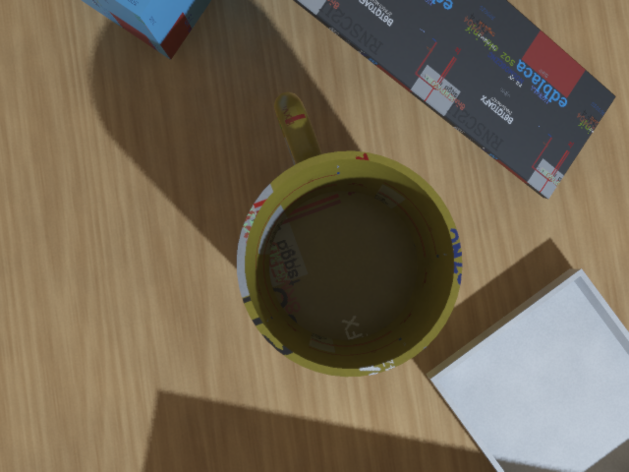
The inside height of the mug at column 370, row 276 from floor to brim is 81mm.
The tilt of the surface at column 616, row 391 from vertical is 90 deg.
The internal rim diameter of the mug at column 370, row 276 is 68mm.
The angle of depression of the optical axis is 88 deg.
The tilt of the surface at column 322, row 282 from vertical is 90 deg.
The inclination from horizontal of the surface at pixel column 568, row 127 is 21 deg.
